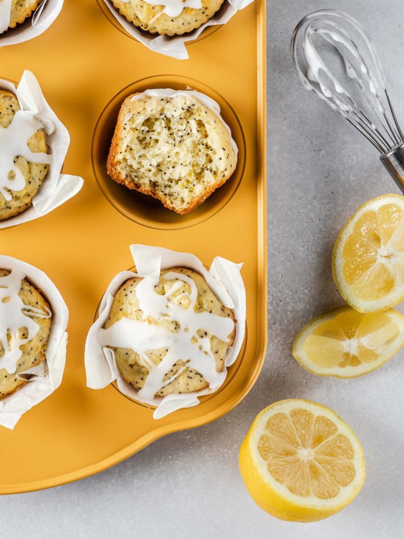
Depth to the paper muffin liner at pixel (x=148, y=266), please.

Approx. 38.6 cm

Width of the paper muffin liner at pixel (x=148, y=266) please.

Approx. 9.0 cm

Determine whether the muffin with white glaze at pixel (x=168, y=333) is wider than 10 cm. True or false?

False

